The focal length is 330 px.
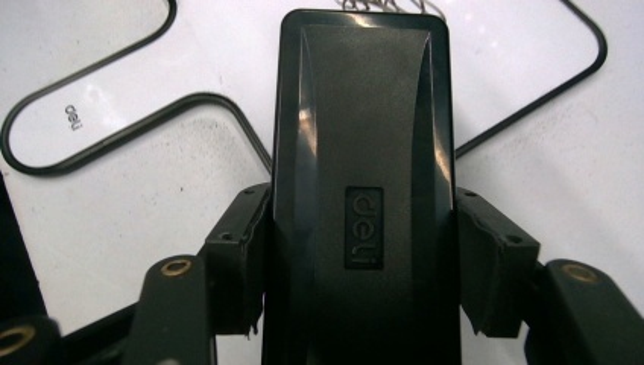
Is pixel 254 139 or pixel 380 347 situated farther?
pixel 254 139

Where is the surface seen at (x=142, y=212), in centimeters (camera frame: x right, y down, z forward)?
(-7.4, 1.2, 13.6)

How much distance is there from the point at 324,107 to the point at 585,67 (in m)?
0.14

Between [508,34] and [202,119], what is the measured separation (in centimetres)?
14.5

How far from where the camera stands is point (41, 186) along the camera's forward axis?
0.14m

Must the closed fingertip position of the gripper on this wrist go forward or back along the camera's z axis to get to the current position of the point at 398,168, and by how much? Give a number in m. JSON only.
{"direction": "back", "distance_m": 0.037}

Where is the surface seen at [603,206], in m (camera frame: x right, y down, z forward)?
(0.112, 0.009, 0.130)

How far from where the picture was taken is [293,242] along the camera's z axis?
0.239ft

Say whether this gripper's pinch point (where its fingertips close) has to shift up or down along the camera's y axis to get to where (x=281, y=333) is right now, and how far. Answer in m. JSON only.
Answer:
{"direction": "down", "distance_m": 0.026}

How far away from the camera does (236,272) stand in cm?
6.1

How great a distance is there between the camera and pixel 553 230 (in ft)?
0.42

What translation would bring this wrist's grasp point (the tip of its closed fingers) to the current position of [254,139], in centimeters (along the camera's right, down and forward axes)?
(-3.7, -2.5, 2.7)

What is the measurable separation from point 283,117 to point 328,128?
0.45 inches

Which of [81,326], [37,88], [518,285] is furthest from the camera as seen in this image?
[37,88]

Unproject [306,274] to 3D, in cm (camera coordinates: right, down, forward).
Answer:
(-0.3, 2.0, 7.1)

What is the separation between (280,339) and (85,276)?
0.336ft

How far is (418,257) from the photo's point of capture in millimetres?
72

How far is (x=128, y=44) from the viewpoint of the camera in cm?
16.0

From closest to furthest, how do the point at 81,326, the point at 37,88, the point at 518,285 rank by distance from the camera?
1. the point at 518,285
2. the point at 81,326
3. the point at 37,88

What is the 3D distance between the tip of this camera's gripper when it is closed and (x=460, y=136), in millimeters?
61

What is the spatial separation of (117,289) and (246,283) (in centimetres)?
9.4

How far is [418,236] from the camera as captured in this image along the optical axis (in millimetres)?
73

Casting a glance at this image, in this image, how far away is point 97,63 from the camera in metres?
0.15

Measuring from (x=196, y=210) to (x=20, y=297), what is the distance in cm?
7.7

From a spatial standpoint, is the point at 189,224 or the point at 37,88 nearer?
the point at 189,224

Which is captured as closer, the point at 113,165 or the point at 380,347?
the point at 380,347

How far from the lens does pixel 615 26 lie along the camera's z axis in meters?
0.15
